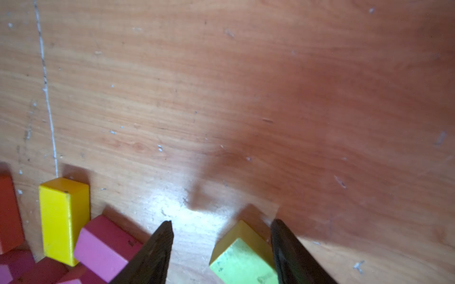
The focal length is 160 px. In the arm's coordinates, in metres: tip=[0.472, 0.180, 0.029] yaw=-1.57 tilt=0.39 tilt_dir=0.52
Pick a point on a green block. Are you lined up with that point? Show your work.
Green block: at (242, 260)
Where the gripper would land: (227, 219)
Gap right in the picture ≈ 0.011 m
Gap up in the picture ≈ -0.013 m
Picture right, in the arm's axes = (cos(yaw), sin(yaw)) = (cos(-1.57), sin(-1.57)) = (0.001, -1.000)
Picture up, in the arm's axes = (-sin(yaw), cos(yaw)) = (1.000, 0.001)
Move = gap right × picture right + gap up × picture up = 0.011 × (0.001, -1.000) + (-0.013) × (1.000, 0.001) = (-0.013, -0.011) m
New position = tip + move = (0.472, 0.180) + (-0.013, -0.011) = (0.459, 0.169) m
Distance to move = √((-0.013)² + (-0.011)²) = 0.017 m
Lined up (within 0.02 m)? 0.017 < 0.02, so yes
